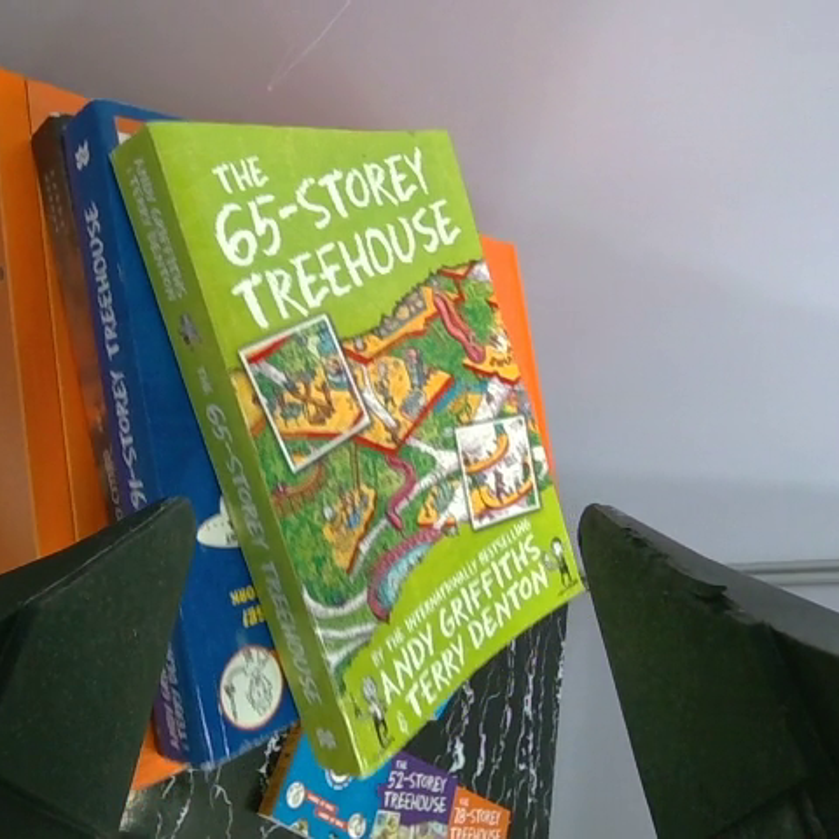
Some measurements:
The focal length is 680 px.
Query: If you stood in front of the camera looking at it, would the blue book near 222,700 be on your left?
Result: No.
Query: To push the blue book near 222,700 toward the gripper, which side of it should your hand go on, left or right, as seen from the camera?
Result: Left.
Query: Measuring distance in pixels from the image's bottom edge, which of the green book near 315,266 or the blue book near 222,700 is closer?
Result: The blue book.
